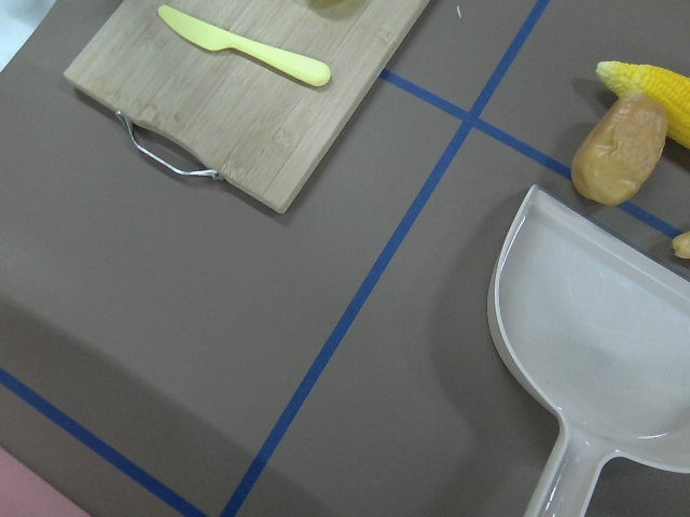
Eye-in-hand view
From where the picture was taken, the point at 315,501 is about 38.6 centimeters away.
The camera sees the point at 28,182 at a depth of 44.4 centimeters.
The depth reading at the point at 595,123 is 45.1 centimeters.
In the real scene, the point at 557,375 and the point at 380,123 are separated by 26.3 centimeters, point to point.
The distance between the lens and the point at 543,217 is 42.8 centimeters.
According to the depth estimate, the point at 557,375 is 40.3 centimeters from the camera.
